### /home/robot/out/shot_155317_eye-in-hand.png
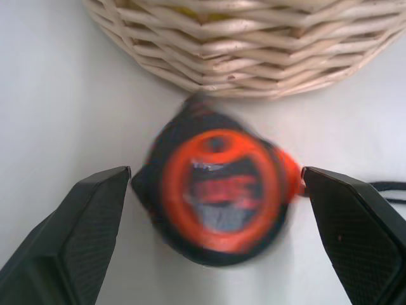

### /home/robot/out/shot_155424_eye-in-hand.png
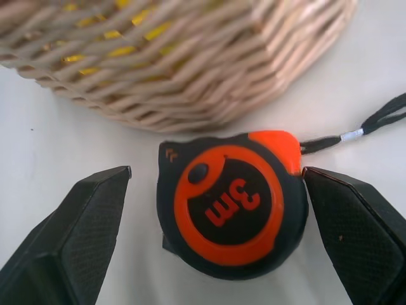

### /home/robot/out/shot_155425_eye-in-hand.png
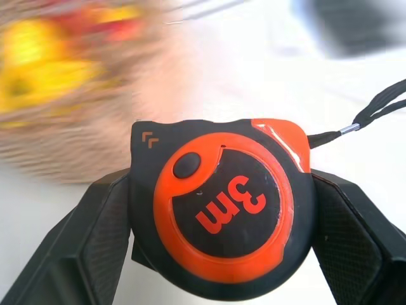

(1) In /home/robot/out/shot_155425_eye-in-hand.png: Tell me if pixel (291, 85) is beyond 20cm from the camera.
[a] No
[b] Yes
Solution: b
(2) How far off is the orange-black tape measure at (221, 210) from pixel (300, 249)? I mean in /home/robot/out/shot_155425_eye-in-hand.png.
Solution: 2.6cm.
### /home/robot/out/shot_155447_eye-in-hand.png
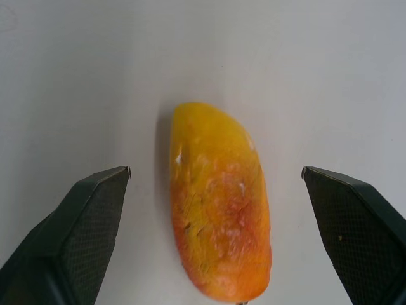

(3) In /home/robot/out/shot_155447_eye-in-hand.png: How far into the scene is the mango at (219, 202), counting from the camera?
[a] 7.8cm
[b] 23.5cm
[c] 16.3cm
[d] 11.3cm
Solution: d
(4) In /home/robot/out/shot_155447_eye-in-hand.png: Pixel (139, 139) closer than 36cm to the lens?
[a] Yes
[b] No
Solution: a
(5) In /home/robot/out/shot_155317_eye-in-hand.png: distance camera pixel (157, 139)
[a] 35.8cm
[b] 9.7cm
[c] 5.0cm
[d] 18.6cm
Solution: b
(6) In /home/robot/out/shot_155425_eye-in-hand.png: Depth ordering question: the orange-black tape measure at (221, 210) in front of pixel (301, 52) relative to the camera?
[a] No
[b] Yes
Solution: b
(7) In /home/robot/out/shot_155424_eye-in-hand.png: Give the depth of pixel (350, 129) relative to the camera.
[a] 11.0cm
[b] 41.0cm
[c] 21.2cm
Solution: a
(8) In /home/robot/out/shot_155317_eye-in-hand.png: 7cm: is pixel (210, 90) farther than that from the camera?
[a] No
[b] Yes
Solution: b
